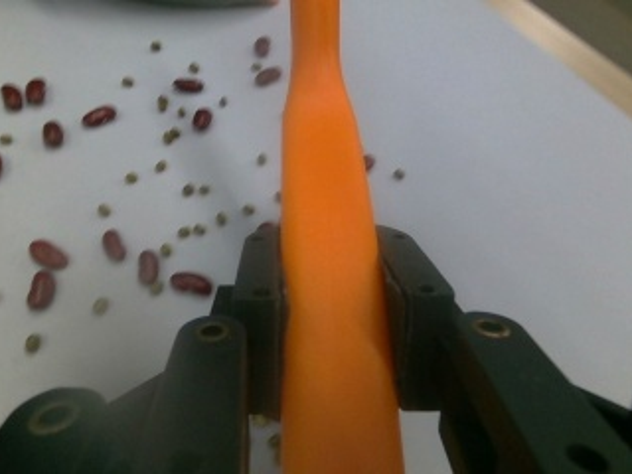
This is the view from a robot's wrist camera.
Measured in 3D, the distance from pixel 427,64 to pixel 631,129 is 13.9 centimetres.
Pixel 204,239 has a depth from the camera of 17.5 centimetres.
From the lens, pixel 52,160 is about 18.0 centimetres away.
